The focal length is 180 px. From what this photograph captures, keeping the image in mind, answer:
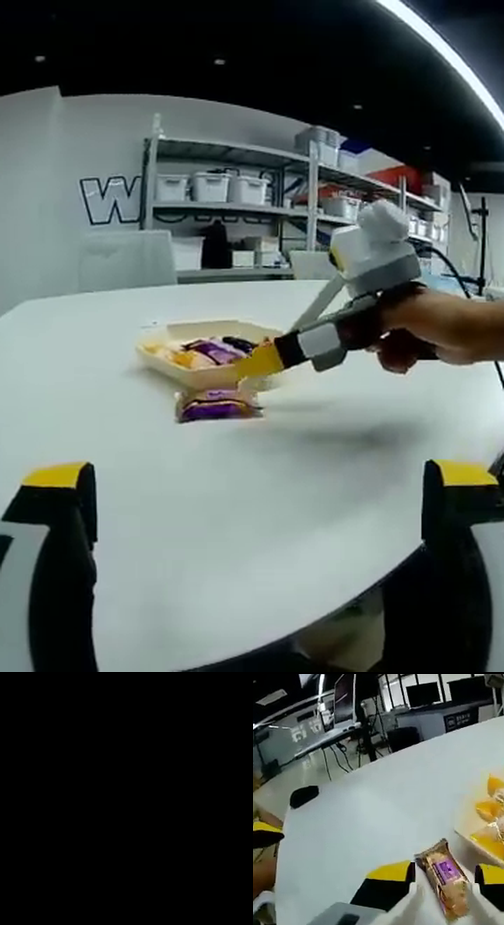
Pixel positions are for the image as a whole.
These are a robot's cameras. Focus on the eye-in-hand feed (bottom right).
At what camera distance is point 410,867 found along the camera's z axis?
101 millimetres

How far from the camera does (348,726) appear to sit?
0.62 metres

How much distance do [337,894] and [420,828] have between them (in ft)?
0.46

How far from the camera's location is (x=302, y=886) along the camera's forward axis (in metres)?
0.22

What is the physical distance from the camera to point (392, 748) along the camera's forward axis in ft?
8.84

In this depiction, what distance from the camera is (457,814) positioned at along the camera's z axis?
0.24m

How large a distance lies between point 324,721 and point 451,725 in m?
4.69

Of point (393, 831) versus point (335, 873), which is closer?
point (335, 873)

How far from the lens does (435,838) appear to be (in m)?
0.22

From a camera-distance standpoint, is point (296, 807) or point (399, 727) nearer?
point (296, 807)

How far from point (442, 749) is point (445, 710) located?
171.4 centimetres

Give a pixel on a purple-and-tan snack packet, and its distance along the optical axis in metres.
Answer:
[444, 879], 0.145 metres

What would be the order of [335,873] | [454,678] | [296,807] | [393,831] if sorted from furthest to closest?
[454,678] > [296,807] > [393,831] > [335,873]

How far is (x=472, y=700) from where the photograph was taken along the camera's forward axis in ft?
6.69

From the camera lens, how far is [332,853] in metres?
0.27

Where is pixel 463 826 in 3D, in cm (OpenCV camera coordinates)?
(8.7, 2.9, 17.6)

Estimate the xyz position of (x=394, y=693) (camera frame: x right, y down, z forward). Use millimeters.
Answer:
(296, -3229, 5022)
